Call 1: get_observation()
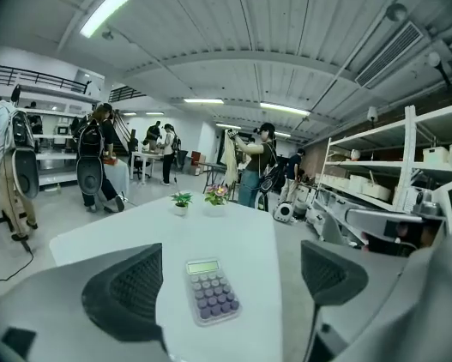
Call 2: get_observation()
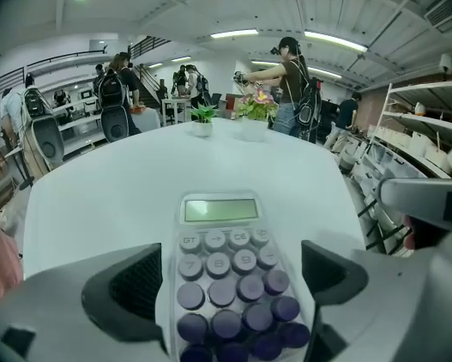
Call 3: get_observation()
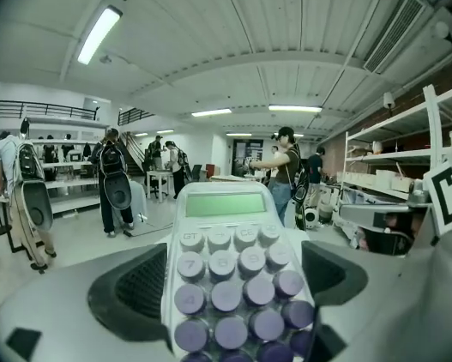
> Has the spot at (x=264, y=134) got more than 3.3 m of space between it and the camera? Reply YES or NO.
YES
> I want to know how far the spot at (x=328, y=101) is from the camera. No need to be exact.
Somewhere near 2.4 m.
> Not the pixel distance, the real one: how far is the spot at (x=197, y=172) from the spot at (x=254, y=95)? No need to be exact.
Roughly 3.5 m.
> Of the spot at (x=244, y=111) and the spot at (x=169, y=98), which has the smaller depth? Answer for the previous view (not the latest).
The spot at (x=244, y=111) is closer to the camera.
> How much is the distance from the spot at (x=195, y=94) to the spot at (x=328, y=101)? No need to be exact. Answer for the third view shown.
Roughly 3.5 m in a straight line.
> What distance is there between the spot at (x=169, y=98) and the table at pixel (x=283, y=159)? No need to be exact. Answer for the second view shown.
Just about 4.0 m.
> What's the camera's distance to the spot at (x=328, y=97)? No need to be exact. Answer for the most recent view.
Approximately 2.2 m.
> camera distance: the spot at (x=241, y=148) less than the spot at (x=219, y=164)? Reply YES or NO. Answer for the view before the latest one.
NO
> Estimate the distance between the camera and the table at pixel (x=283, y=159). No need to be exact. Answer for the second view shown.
I'd estimate 0.3 m.
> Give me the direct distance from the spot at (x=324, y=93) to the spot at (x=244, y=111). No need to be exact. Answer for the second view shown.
Around 6.9 m.
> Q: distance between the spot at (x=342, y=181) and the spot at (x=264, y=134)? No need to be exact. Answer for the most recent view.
Best guess: 3.3 m.
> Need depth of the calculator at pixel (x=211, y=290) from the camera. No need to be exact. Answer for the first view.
It's about 0.2 m away.
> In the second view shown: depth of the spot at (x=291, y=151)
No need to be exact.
The spot at (x=291, y=151) sits about 0.4 m away.
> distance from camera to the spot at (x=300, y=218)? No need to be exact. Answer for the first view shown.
Around 2.8 m.
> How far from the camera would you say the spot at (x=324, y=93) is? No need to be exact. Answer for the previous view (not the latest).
I'd say 4.2 m.
